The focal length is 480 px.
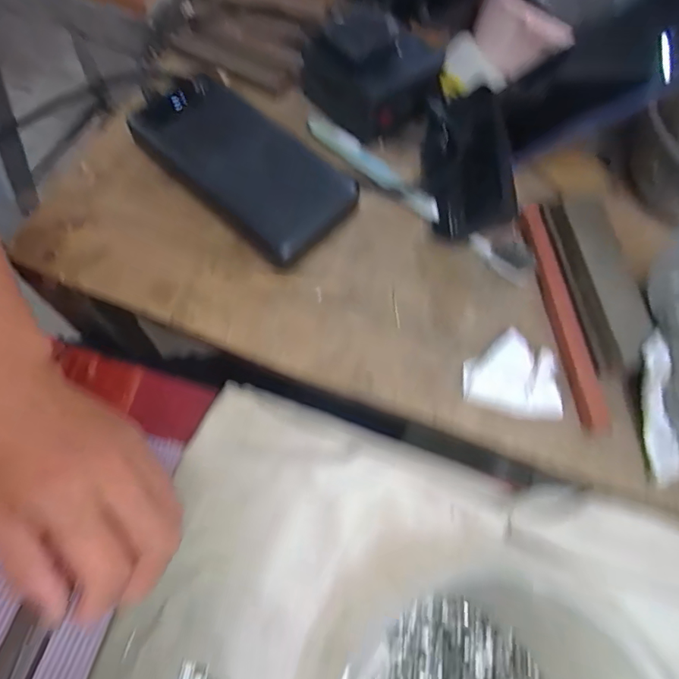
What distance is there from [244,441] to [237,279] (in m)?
0.10

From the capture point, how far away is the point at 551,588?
0.876 ft

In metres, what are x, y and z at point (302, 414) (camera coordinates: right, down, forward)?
(-0.023, 0.045, 0.300)

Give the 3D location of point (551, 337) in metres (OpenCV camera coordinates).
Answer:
(0.125, -0.002, 0.291)

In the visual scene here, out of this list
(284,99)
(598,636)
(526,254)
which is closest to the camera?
(598,636)

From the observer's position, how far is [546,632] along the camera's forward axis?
262mm

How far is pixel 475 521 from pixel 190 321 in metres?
0.20

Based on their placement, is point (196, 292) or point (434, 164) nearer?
point (196, 292)

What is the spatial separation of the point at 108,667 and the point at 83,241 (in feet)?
0.77

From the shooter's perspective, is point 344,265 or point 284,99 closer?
point 344,265

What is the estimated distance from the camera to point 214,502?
0.891 feet

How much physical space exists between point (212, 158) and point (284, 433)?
0.586 feet

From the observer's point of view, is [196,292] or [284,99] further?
[284,99]

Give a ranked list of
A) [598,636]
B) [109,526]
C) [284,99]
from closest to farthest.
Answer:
1. [109,526]
2. [598,636]
3. [284,99]

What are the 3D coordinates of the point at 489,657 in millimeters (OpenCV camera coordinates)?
(75, 158, 254)

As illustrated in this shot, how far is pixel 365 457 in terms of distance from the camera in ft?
0.94

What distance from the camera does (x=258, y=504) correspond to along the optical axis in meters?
0.27

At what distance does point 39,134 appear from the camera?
1.08 meters

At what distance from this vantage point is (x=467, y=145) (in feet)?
1.07

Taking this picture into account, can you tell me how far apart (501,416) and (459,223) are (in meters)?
0.13

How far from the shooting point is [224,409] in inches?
11.46

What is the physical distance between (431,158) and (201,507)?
0.890 ft

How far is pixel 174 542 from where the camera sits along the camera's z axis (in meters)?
0.23
